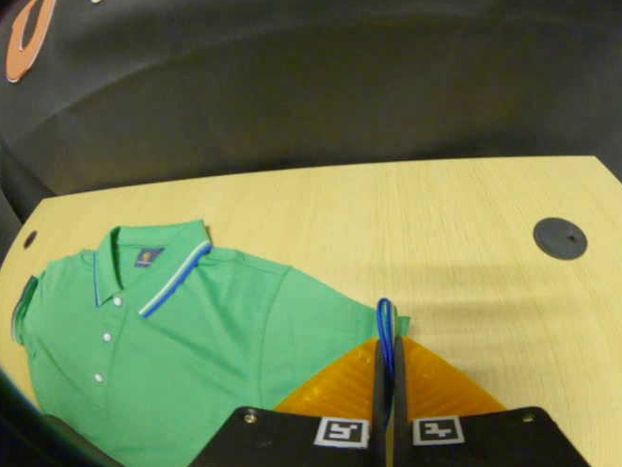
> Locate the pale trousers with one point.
The camera can't see the pale trousers from here.
> Which is further off, the surface at (229, 288) or the surface at (228, 378)?
The surface at (229, 288)
> At which pixel can you see a wooden table, and how far away, in millimetres?
(461, 237), 236 mm
> What's the camera's distance to the surface at (528, 263)?
197 mm
